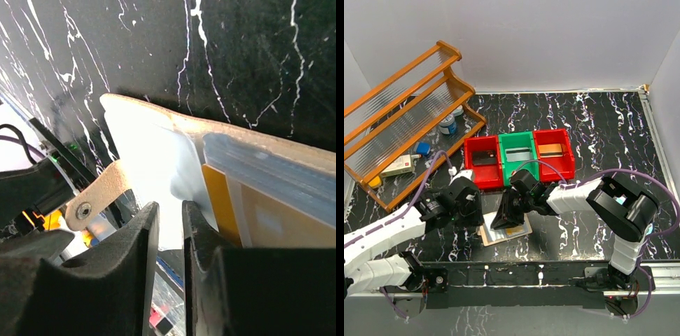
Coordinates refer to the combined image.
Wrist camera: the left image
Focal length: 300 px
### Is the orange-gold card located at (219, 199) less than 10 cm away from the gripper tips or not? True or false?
true

